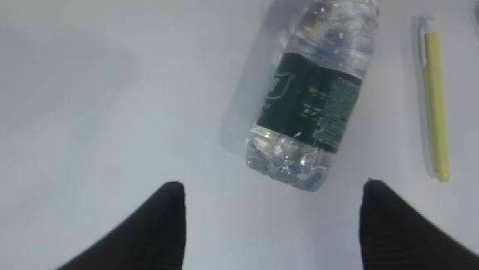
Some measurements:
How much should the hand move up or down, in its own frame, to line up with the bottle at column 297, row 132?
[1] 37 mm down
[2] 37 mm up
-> 1
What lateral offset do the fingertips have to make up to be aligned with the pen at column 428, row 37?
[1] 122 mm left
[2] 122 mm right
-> 2
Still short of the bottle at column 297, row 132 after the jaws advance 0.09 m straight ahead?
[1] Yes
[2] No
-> 1
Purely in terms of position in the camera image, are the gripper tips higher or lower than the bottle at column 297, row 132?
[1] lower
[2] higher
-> 1
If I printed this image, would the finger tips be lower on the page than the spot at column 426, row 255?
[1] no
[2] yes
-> 1
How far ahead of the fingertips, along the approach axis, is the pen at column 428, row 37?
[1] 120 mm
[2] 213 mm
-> 2
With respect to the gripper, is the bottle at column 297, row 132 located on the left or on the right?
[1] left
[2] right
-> 2
